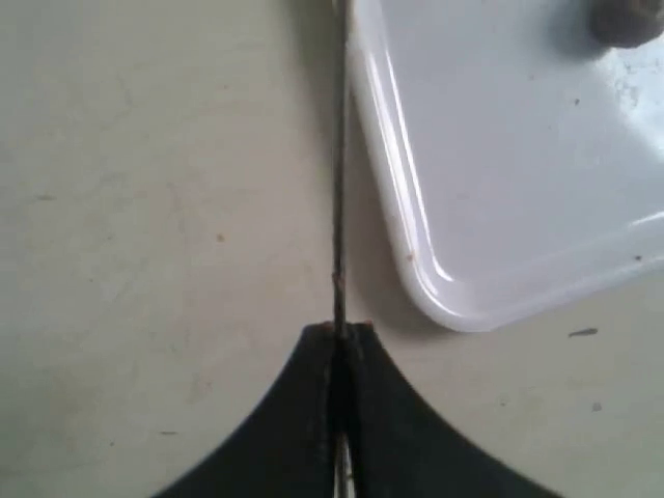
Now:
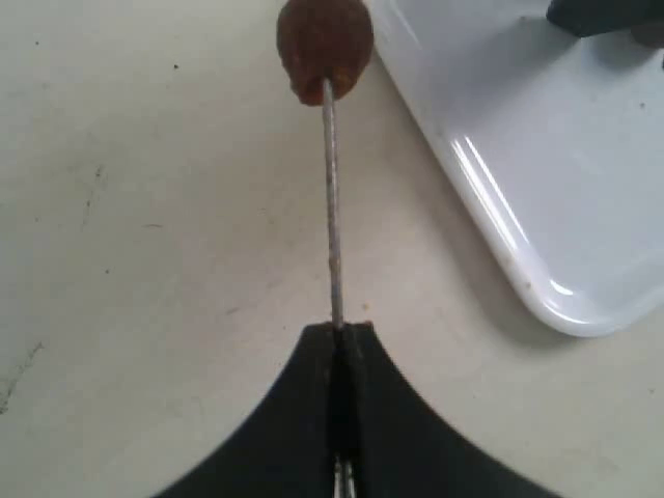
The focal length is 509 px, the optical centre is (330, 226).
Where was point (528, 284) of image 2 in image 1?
[410, 256]
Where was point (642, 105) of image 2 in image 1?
[577, 101]
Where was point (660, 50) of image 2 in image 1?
[612, 48]
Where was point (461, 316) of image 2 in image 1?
[327, 276]
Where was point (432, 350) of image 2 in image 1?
[283, 306]
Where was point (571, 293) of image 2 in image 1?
[452, 280]
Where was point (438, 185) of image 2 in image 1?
[343, 118]
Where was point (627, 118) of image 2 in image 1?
[560, 110]
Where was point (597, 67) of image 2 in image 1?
[546, 45]
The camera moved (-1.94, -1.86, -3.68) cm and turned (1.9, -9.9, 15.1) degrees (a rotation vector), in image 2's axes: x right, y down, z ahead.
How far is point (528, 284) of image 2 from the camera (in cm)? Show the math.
Match in image 1: (410, 256)
Lens distortion: small
Without the rotation = (410, 256) rotated by (-1.9, 9.9, -15.1) degrees = (510, 240)
Shift in y = 240 - 284 = -44 px
Pixels from centre = 240 - 226 = 14 px
Depth = (focal length · move down - pixels from centre · move ahead) / shift = (509 · (-1.86) - 14 · (-3.68)) / (-44) = (-946.74 - (-51.52)) / (-44) = -895.22 / (-44) = 20.3 cm
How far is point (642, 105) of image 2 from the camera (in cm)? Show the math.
Match in image 1: (577, 101)
Lens distortion: small
Without the rotation = (577, 101) rotated by (-1.9, 9.9, -15.1) degrees = (648, 30)
Shift in y = 30 - 105 = -75 px
Pixels from centre = 30 - 226 = -196 px
Depth = (focal length · move down - pixels from centre · move ahead) / shift = (509 · (-1.86) - (-196) · (-3.68)) / (-75) = (-946.74 - 721.28) / (-75) = -1668.02 / (-75) = 22.2 cm
